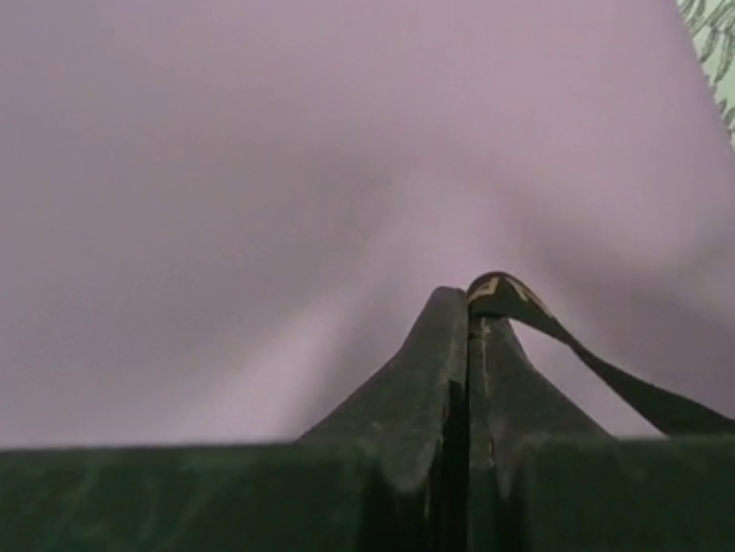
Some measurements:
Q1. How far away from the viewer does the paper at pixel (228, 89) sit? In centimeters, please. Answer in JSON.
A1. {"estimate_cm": 18.7}

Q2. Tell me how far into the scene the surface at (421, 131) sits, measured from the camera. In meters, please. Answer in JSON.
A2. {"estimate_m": 0.198}

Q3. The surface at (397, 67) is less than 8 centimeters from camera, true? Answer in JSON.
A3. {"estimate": false}

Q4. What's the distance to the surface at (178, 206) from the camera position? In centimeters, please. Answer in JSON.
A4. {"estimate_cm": 19.0}

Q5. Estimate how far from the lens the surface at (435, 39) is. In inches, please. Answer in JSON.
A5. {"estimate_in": 7.6}

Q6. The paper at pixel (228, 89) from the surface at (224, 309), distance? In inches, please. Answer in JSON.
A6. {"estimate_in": 2.1}

